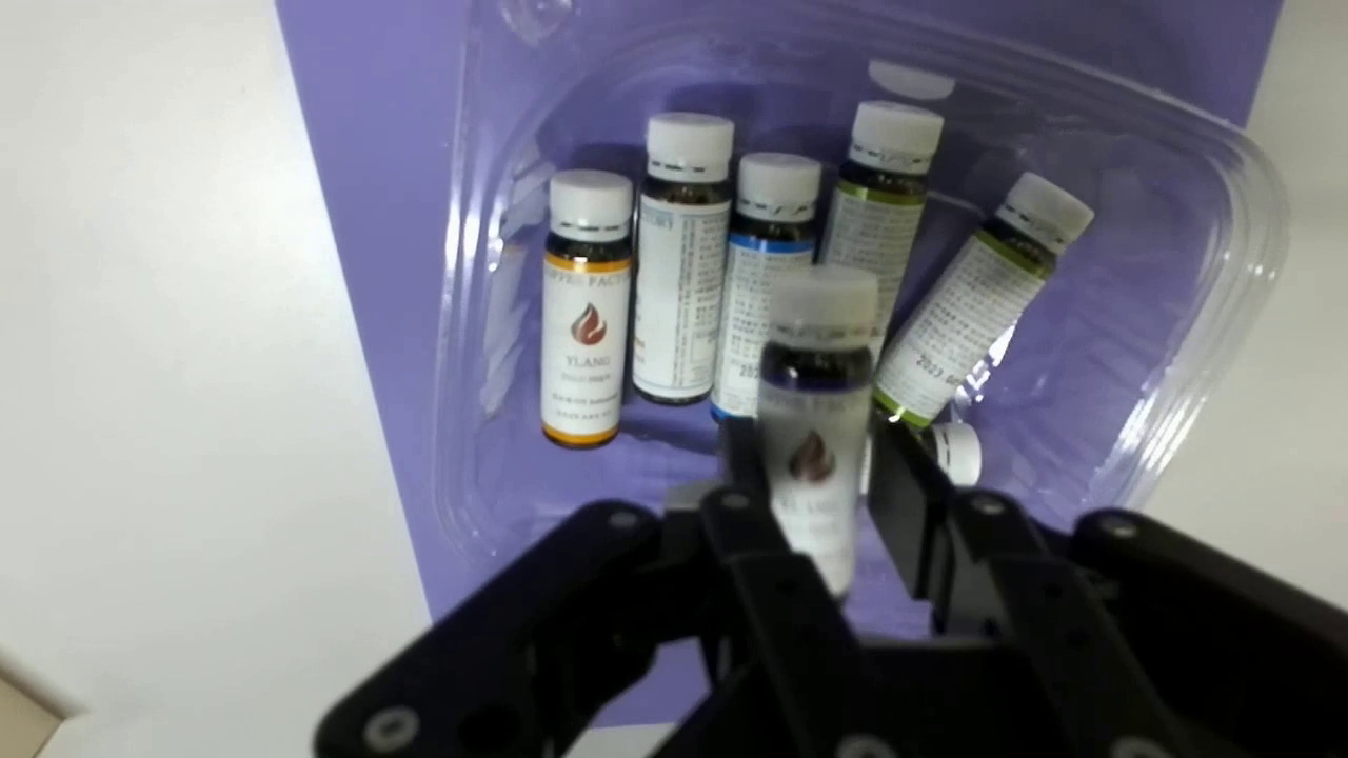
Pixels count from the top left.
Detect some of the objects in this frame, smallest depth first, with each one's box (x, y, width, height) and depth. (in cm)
- purple sheet: [279, 0, 1001, 723]; 19.9 cm
- clear plastic container: [434, 0, 854, 583]; 26.2 cm

